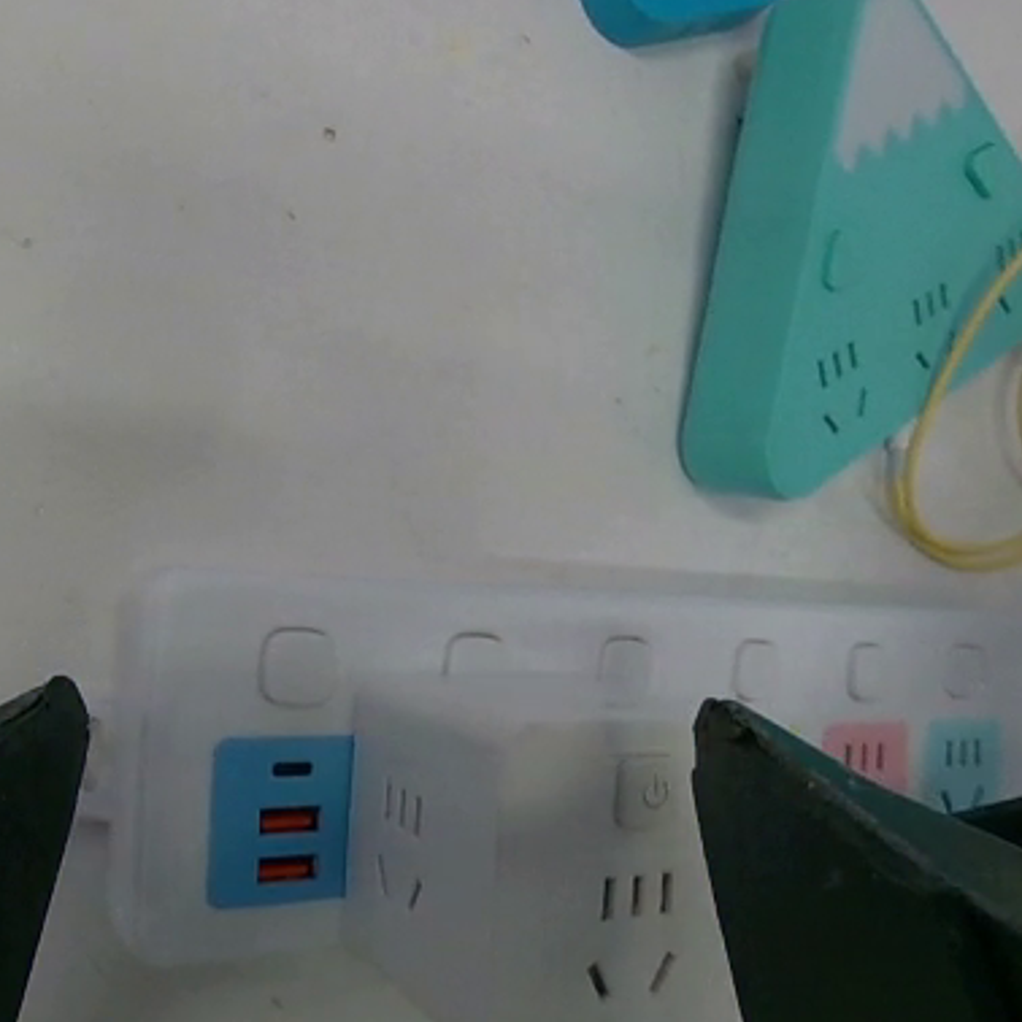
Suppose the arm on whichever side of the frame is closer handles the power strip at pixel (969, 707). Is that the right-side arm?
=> Yes.
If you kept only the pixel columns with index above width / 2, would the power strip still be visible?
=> Yes.
